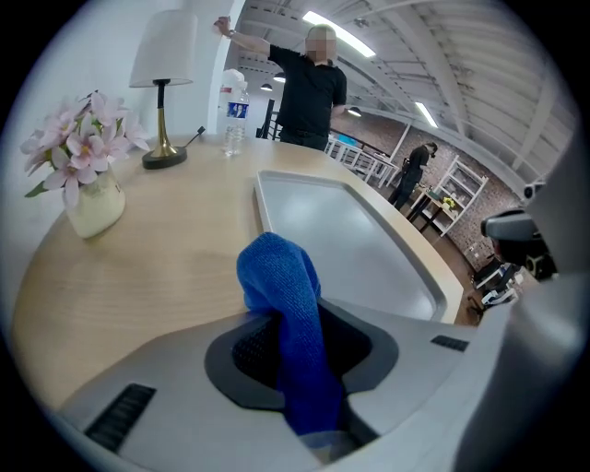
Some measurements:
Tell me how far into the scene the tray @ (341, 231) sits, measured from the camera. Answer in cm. Looks like 23.0 centimetres.
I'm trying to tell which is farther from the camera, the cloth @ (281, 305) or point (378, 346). The cloth @ (281, 305) is more distant.
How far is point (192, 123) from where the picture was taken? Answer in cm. The camera is 63.6 centimetres from point (192, 123).
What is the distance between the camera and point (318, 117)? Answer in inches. Point (318, 117) sits about 29.8 inches away.
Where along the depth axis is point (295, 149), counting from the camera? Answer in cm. It's 64.3 centimetres away.
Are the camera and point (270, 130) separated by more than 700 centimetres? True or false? False.
